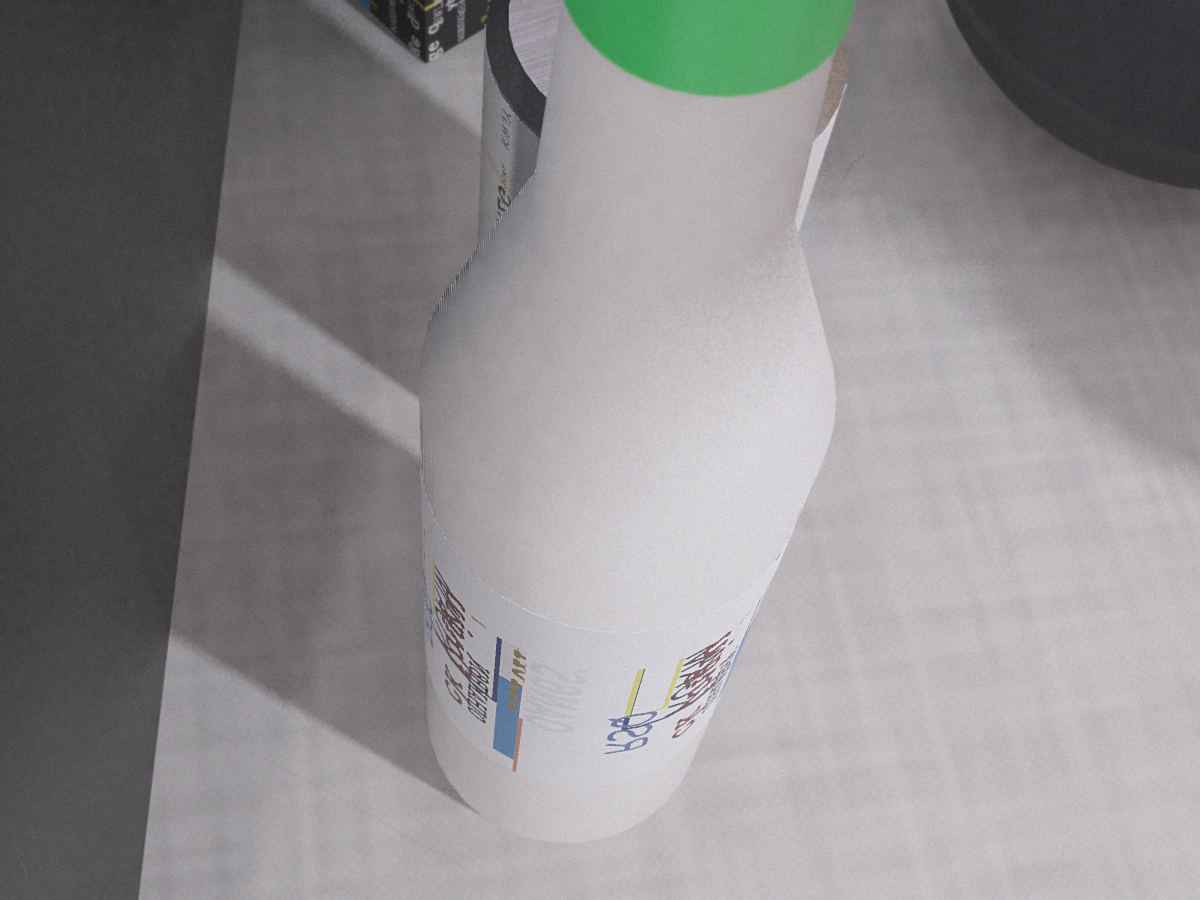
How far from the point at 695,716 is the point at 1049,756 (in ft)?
0.35

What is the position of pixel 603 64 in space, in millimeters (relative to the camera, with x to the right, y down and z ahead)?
(0, -38, 158)

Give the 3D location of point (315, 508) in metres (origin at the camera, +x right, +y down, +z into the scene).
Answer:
(-0.065, 0.013, 0.366)

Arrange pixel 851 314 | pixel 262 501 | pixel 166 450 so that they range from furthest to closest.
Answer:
pixel 851 314 → pixel 262 501 → pixel 166 450

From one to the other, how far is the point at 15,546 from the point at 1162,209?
0.32 meters

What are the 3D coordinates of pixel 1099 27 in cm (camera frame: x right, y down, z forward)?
(14.4, -12.1, 45.7)

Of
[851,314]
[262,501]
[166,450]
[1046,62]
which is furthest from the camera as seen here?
[1046,62]

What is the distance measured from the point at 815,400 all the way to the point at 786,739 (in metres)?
0.15

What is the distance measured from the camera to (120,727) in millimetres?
298

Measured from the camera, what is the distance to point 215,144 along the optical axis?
0.40 m

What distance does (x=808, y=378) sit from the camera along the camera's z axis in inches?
8.28

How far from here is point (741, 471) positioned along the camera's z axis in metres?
0.21

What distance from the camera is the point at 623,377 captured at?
193 millimetres

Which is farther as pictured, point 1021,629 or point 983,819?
point 1021,629

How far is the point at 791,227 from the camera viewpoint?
7.39 inches

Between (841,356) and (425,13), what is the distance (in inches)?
5.54

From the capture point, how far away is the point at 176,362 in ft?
1.14

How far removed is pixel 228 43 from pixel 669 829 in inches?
9.01

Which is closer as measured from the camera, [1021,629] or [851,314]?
[1021,629]

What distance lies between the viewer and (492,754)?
0.30 meters

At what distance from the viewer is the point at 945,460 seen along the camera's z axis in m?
0.39

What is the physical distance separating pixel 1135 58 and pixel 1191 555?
0.15 meters
